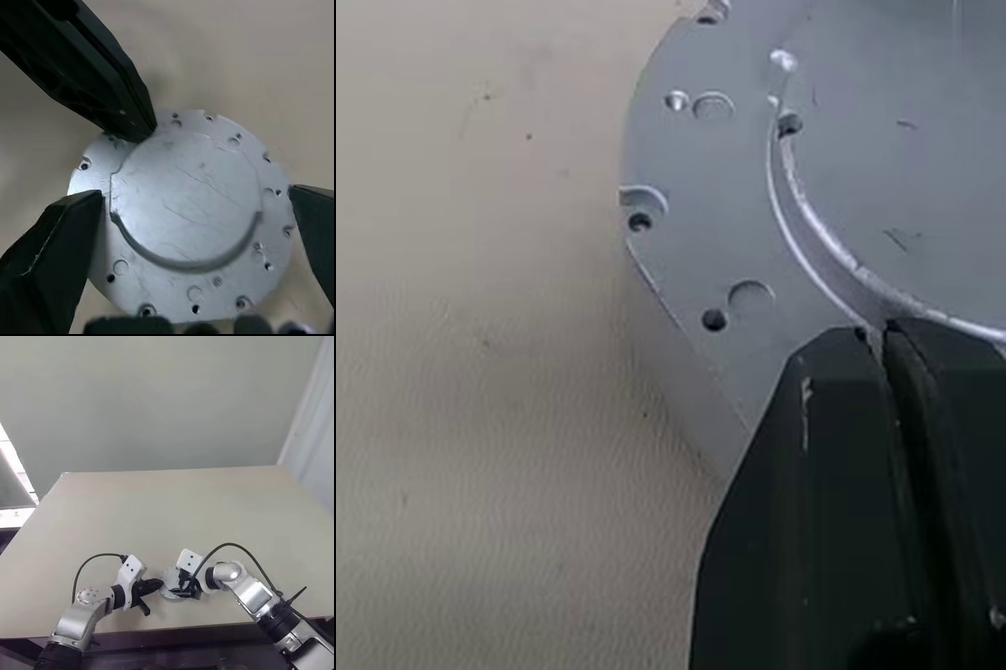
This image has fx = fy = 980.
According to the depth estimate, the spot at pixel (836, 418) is 0.077 meters from the camera.
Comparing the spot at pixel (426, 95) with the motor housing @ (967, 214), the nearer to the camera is the motor housing @ (967, 214).
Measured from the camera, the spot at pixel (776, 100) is 0.120 meters away.
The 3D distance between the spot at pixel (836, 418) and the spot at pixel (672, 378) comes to 0.044 meters.
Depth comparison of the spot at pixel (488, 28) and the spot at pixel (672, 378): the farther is the spot at pixel (488, 28).
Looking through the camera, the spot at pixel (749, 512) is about 0.072 meters away.
